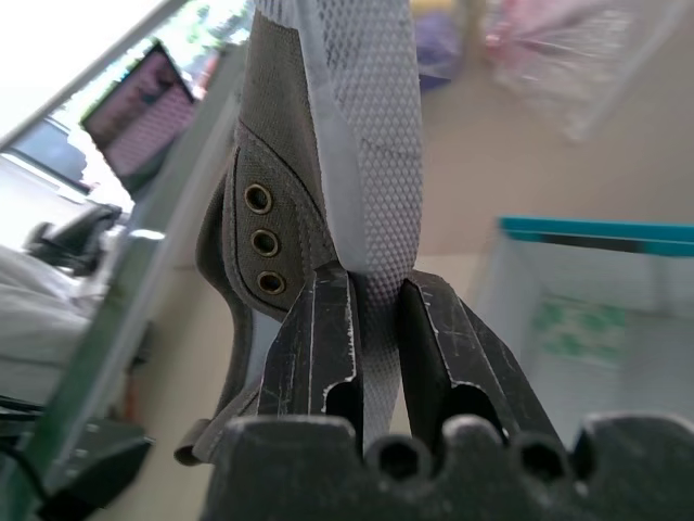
**What distance is the point at (347,174) from the camera at? Use centimetres. Round it. Reply in plain English.**
From where the picture was taken, the point at (347,174) is about 8 centimetres away.

**Need depth of the point at (357,93) from the camera. Use centimetres. Round it. Reply in plain English.**
The z-distance from the camera to the point at (357,93) is 7 centimetres.

**Give the depth of the point at (371,107) relative to the camera. Use centimetres. Round it. Reply in plain English.**
The point at (371,107) is at a depth of 7 centimetres.

**Q: distance between the point at (523,279) and the point at (292,284)? Use centimetres. Round it. Reply in plain English.**
Measured in 3D, the distance from the point at (523,279) to the point at (292,284) is 17 centimetres.

**Tell me the distance from the viewpoint to the point at (523,279). Use centimetres. Round it. Reply in plain English.**
The camera is separated from the point at (523,279) by 24 centimetres.

**Given the point at (292,284) and the point at (355,214), return the one farther from the camera. Reply in plain English.**
Of the point at (292,284) and the point at (355,214), the one with the larger depth is the point at (292,284).

